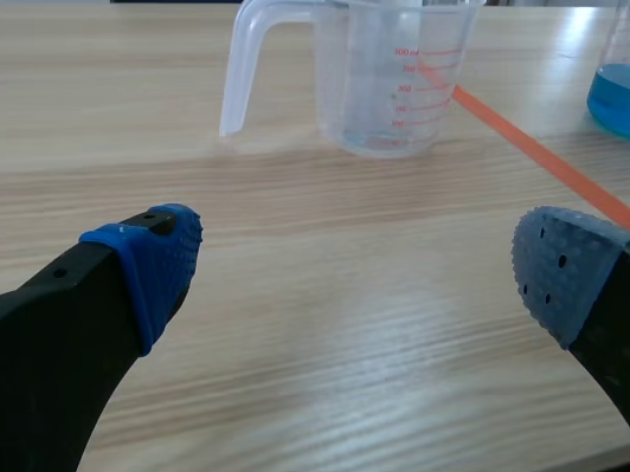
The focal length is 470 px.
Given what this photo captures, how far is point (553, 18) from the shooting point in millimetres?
645

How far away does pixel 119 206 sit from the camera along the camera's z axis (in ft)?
0.731

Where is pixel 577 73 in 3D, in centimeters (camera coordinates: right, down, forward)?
(25.3, -15.7, 44.6)

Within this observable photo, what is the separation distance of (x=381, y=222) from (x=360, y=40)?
8.8cm

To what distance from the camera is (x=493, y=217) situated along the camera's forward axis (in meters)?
0.238

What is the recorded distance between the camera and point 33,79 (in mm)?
343

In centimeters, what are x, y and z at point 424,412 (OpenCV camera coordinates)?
(3.4, 5.6, 14.6)

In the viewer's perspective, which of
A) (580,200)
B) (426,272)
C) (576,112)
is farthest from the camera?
(576,112)

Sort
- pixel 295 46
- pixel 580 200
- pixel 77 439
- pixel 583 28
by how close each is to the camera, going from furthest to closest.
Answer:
1. pixel 583 28
2. pixel 295 46
3. pixel 580 200
4. pixel 77 439

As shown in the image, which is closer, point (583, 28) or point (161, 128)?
point (161, 128)

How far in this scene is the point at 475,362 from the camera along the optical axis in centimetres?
16.3

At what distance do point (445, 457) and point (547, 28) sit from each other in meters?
0.619

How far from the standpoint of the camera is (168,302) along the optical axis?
111mm

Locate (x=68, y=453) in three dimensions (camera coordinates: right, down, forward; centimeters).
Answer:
(-4.3, 3.8, 8.0)

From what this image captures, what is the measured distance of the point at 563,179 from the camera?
0.276m

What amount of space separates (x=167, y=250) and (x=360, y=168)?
0.178m

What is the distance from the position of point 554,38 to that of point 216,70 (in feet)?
1.368

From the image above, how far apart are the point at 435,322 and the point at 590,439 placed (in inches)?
2.37

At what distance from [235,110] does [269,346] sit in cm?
15.4

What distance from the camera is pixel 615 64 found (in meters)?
0.314

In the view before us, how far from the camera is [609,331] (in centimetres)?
8.8

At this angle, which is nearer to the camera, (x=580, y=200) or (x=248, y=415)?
(x=248, y=415)

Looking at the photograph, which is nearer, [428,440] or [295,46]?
[428,440]
